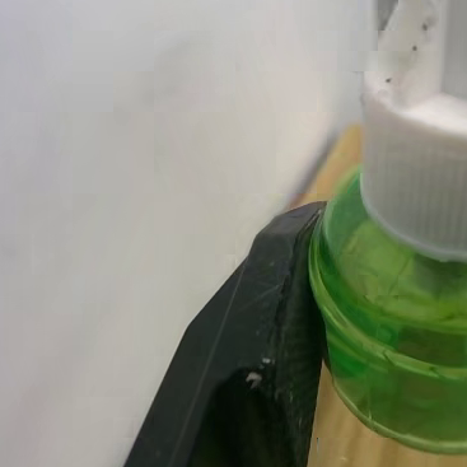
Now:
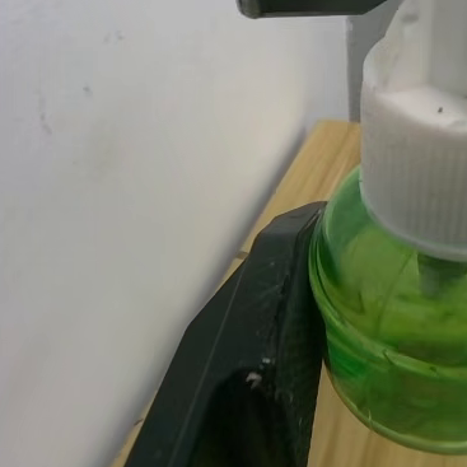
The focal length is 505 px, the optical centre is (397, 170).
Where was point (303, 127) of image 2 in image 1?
[338, 128]
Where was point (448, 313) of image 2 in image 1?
moved
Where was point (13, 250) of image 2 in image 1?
[91, 222]
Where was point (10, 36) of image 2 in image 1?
[97, 37]
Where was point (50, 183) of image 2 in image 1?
[121, 166]
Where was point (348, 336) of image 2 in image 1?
on the gripper
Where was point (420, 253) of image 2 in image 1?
moved
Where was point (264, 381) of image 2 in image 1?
on the gripper
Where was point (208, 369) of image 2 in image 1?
on the gripper
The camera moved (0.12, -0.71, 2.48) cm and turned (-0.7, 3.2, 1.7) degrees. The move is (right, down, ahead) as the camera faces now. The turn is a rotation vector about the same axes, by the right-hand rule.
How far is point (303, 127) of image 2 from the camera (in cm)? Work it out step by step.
Same point in image 1: (338, 128)
Lens distortion: small
Without the rotation = (338, 128) rotated by (0.7, -3.2, -1.7) degrees = (308, 124)
Shift in x = 308 − 303 = 5 px, too small to triangulate
Depth by eye ≈ 58.4 cm
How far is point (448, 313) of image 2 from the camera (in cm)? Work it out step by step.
Same point in image 1: it moved, so can't triangulate
Depth by eye ≈ 6.1 cm
